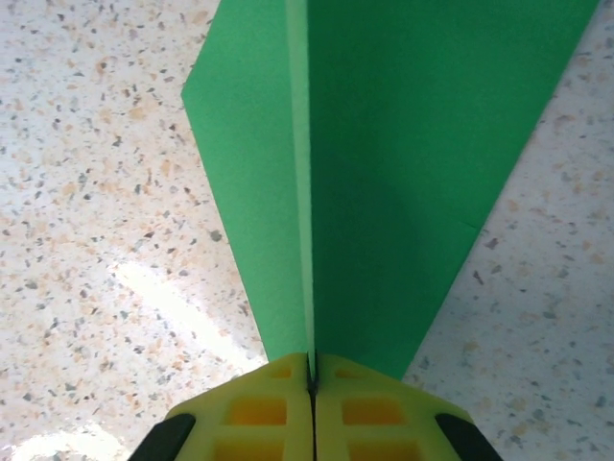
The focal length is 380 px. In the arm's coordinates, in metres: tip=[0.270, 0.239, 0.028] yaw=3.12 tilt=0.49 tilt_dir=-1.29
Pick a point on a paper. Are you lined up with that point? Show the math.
Paper: at (413, 173)
Where the gripper would land: (323, 352)
Offset right in the image ≈ 0.026 m
Offset up in the image ≈ 0.052 m
Image right, in the arm's axes = (cos(yaw), sin(yaw)) = (cos(3.12), sin(3.12)) = (-1.000, 0.022)
Image up, in the arm's axes = (-sin(yaw), cos(yaw)) = (-0.022, -1.000)
Move = offset right × image right + offset up × image up = 0.026 × (-1.000, 0.022) + 0.052 × (-0.022, -1.000) = (-0.027, -0.051) m
Target = tip + move = (0.270, 0.239) + (-0.027, -0.051) = (0.243, 0.188) m
Distance to move = √((-0.027)² + (-0.051)²) = 0.058 m
Lined up (within 0.02 m)? 0.058 ≥ 0.02, so no
